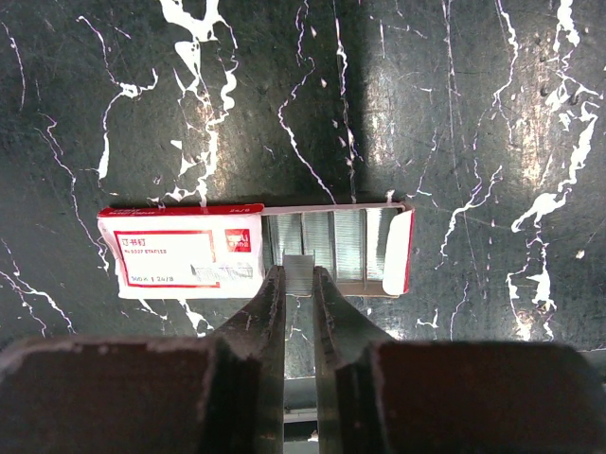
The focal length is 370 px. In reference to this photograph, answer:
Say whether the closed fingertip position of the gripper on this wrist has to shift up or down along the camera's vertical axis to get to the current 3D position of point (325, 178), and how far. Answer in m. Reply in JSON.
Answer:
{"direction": "up", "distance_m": 0.041}

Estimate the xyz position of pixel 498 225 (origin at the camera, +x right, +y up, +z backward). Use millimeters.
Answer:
(80, 2, -154)

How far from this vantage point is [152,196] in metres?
0.156

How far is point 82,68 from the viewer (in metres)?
0.138

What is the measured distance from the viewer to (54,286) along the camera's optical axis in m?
0.177

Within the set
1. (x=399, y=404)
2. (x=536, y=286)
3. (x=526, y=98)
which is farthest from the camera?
(x=536, y=286)

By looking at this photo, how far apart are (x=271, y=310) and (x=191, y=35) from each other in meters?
0.102

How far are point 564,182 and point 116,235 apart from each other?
0.599ft

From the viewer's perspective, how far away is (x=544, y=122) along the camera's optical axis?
137 millimetres

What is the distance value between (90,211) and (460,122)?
157mm

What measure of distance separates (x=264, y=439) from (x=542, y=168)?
14.0 cm

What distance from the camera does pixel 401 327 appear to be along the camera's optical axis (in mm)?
176

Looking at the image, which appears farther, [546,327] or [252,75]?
[546,327]

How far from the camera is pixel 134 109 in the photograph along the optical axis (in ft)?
0.468

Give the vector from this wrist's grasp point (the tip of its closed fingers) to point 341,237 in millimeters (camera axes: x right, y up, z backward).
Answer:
(16, 17, -5)

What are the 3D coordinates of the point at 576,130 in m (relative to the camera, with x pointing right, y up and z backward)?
(0.101, 0.038, -0.138)

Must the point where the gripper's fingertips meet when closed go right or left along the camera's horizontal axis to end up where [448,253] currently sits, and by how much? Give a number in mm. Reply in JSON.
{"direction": "right", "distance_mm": 63}

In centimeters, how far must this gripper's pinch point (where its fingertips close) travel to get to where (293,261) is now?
0.8

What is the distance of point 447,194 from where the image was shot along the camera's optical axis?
0.150 m

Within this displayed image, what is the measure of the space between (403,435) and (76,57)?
0.535ft

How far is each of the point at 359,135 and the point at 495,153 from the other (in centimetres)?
5.3

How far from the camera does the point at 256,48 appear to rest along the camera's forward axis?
0.132m

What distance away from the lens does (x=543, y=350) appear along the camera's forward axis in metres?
0.034

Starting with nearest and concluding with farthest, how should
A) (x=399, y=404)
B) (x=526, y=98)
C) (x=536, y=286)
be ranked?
(x=399, y=404), (x=526, y=98), (x=536, y=286)

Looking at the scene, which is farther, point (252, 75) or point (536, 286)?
point (536, 286)

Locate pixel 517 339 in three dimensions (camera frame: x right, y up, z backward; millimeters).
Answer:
(101, -52, -176)
